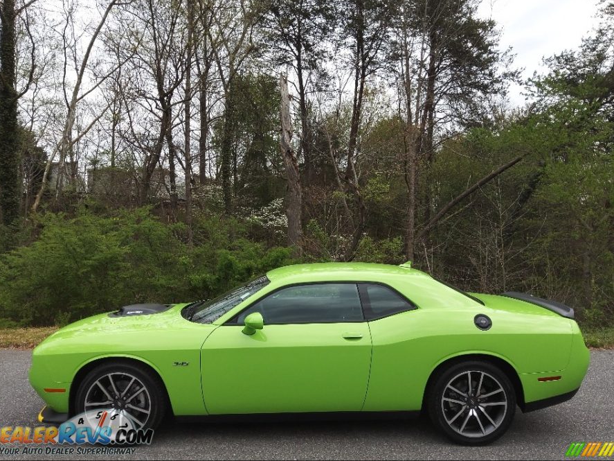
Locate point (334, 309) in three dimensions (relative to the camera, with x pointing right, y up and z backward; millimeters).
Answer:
(218, -621, -3589)

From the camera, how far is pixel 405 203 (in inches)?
734

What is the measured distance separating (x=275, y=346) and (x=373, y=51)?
20431 mm

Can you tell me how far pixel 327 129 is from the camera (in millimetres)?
14694

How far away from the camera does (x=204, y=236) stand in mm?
11957

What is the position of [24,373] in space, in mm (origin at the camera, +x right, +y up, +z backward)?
(-3151, -1598, -5072)

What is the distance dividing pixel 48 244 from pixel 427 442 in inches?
361

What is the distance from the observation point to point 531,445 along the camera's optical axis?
11.3 ft

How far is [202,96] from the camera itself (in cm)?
1871

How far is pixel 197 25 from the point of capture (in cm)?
1555

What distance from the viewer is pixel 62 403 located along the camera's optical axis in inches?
134

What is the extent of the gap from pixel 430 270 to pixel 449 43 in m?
9.00

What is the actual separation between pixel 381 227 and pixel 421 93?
7.71 meters

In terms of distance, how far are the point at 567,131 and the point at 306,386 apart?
47.5ft

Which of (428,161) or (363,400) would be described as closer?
(363,400)

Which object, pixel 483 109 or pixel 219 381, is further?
pixel 483 109

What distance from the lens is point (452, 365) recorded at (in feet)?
11.4

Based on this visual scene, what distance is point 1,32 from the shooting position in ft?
55.6

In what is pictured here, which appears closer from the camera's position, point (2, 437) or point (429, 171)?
point (2, 437)

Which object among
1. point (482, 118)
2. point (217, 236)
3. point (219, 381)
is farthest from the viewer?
point (482, 118)

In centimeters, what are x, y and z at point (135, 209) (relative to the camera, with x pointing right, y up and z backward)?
(-457, 55, -1206)

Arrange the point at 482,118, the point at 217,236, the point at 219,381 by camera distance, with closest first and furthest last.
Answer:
the point at 219,381
the point at 217,236
the point at 482,118

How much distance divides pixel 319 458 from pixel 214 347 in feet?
3.53
